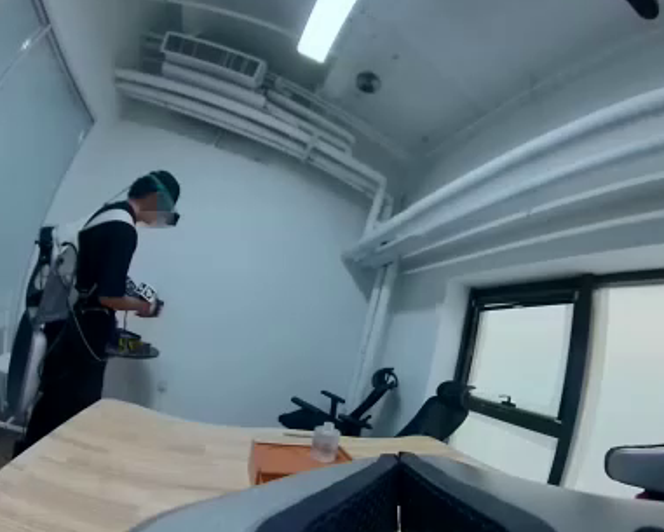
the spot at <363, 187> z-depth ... 106.5 in
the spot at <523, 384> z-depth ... 48.5 in
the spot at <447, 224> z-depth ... 63.7 in
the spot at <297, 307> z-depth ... 99.7 in
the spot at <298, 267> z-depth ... 103.1 in
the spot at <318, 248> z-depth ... 106.8 in
